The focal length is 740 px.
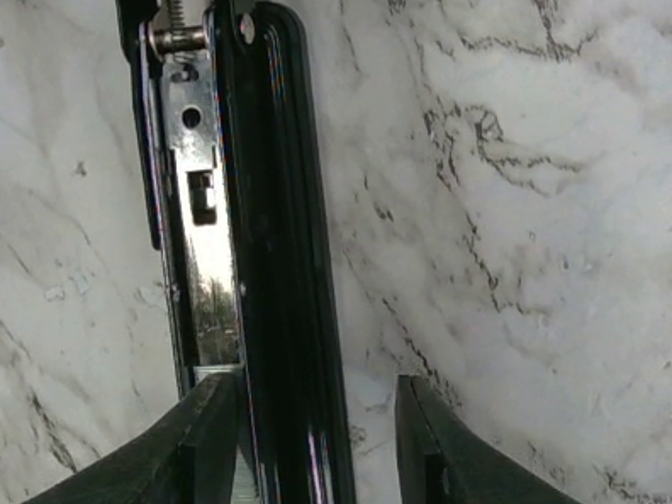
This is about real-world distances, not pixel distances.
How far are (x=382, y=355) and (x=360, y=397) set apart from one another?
1.2cm

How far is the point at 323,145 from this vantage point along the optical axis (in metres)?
0.170

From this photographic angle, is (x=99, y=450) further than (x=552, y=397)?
Yes

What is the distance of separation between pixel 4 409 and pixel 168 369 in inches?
2.04

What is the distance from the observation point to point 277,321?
160 mm

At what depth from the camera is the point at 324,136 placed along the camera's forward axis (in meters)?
0.169

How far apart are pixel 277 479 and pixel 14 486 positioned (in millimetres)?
89

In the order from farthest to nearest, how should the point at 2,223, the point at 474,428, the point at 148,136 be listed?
the point at 2,223 > the point at 474,428 > the point at 148,136

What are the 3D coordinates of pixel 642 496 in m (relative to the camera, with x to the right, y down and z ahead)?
(0.071, 0.056, 0.165)

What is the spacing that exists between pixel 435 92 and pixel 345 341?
61 millimetres

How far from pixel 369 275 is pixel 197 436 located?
0.075 m

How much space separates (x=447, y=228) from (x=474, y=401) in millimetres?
41

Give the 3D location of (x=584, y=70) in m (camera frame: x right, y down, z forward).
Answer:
(0.052, -0.038, 0.155)

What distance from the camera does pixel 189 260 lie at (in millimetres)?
152

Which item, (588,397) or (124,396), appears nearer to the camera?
(588,397)

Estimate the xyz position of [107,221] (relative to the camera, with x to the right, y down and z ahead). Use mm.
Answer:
(-57, -7, 185)

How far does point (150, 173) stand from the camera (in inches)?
5.98

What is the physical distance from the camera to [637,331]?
0.525 feet

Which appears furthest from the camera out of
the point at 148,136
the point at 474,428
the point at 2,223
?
the point at 2,223

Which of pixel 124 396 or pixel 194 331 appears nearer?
pixel 194 331

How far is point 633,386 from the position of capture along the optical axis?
0.162 metres

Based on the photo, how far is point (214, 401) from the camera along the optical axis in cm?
12.3

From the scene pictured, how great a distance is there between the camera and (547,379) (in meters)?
0.166
